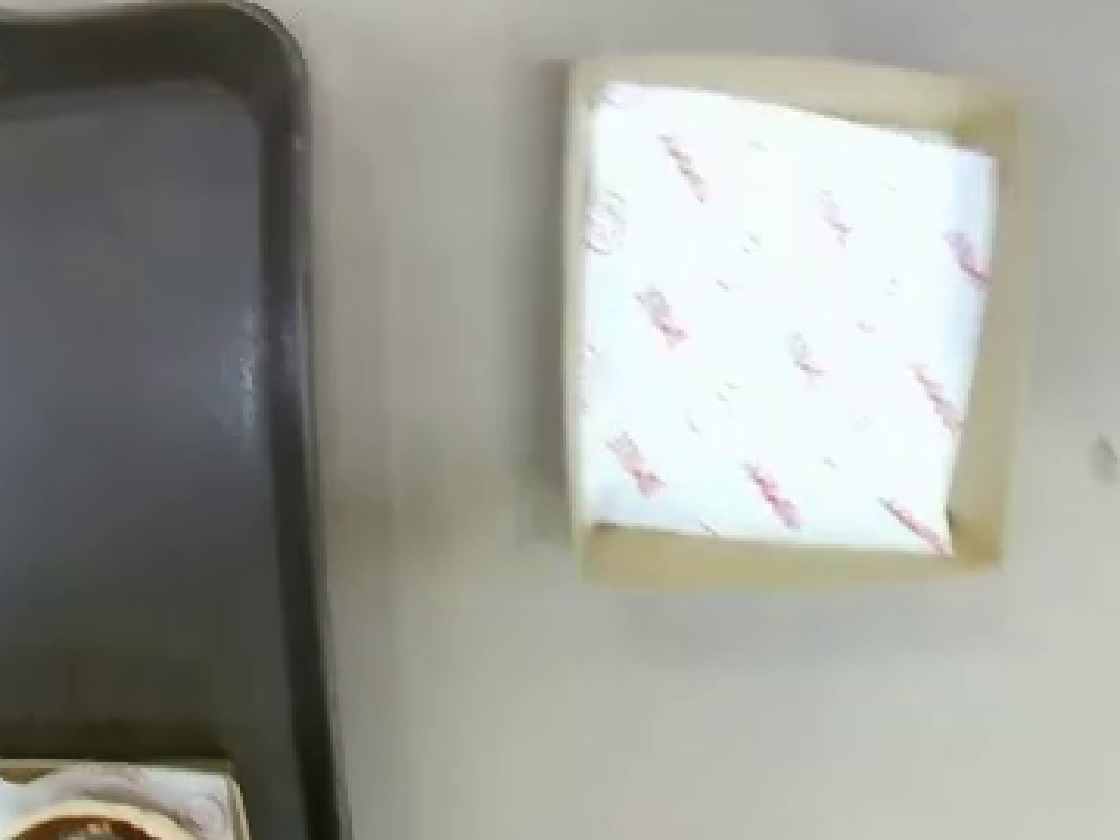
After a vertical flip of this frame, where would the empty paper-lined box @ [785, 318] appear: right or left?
right
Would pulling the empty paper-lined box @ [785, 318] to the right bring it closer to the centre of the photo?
no
